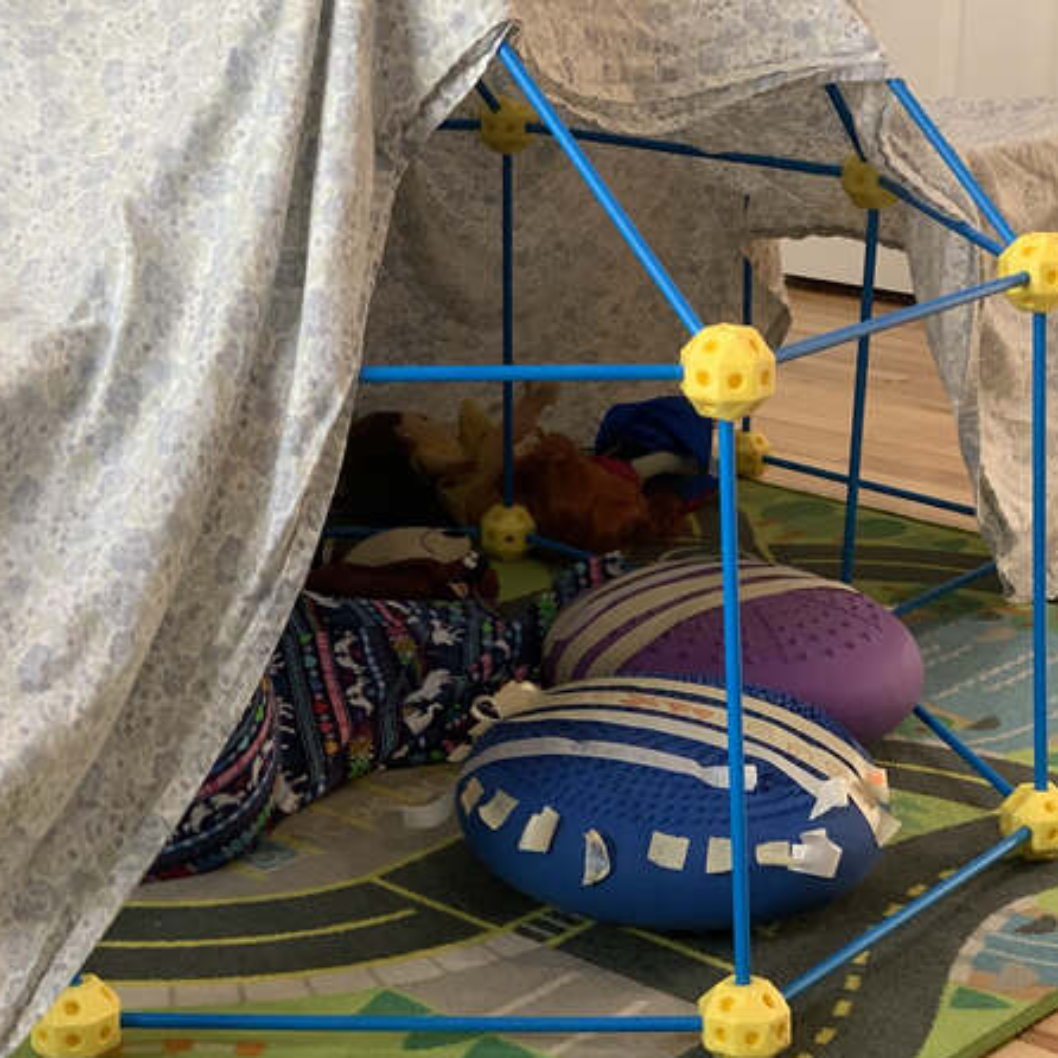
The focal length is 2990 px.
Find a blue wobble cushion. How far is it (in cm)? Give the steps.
Location: (665, 805)
Edges: (456, 791), (893, 819)
Size in pixels = √((893 − 456)² + (819 − 791)²) = 438 px
Physical size ≈ 31.2 cm
Depth = focal length × physical size / size in pixels = 2990 × 31.2 / 438 = 213.0 cm
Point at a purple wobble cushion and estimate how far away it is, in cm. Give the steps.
Location: (774, 639)
Edges: (561, 615), (921, 663)
Size in pixels = √((921 − 561)² + (663 − 615)²) = 363 px
Physical size ≈ 29.1 cm
Depth = focal length × physical size / size in pixels = 2990 × 29.1 / 363 = 239.7 cm
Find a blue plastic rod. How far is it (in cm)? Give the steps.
Location: (392, 1023)
Edges: (122, 1018), (696, 1023)
Size in pixels = √((696 − 122)² + (1023 − 1018)²) = 574 px
Physical size ≈ 39.4 cm
Depth = focal length × physical size / size in pixels = 2990 × 39.4 / 574 = 205.2 cm
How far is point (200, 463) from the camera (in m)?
1.908
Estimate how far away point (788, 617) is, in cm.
239.6
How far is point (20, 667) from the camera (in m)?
1.905
